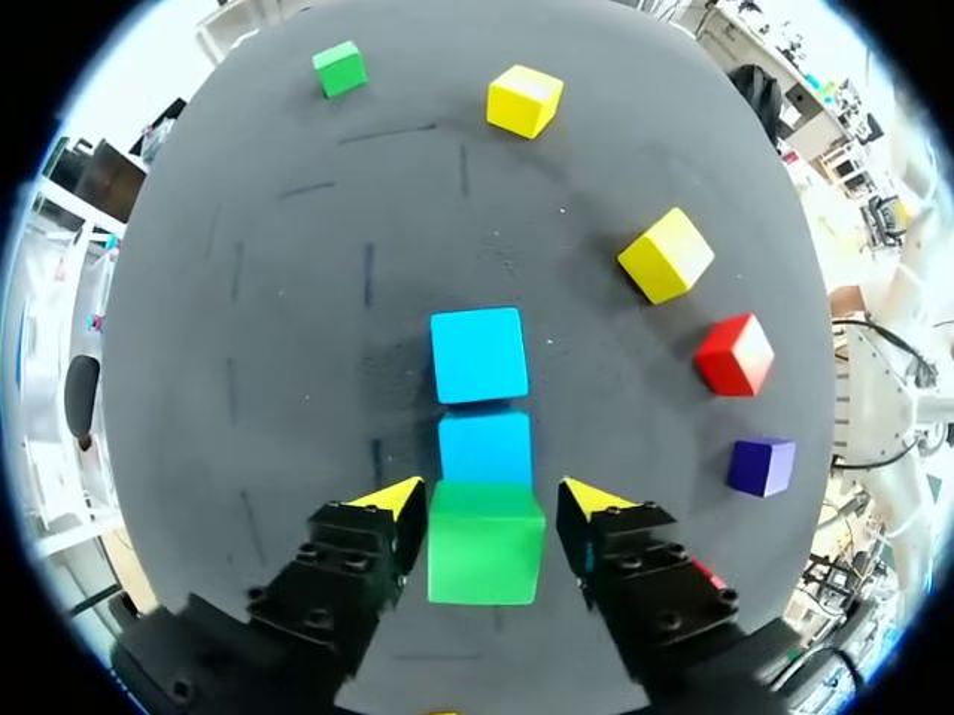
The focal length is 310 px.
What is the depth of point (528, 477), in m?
0.101
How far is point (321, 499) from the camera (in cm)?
12.3
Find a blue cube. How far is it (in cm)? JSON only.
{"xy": [479, 343], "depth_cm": 10.3}
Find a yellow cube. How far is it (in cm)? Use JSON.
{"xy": [667, 259], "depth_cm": 11.1}
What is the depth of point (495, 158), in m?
0.141
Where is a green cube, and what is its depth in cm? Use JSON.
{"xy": [485, 529], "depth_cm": 7.1}
